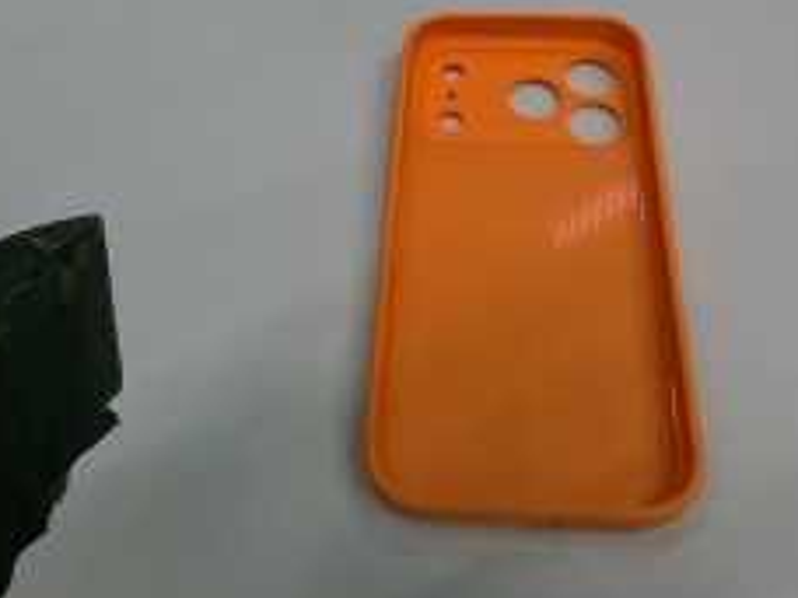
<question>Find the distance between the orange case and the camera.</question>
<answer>17.9 cm</answer>
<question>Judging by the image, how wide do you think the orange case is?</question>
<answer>7.6 cm</answer>
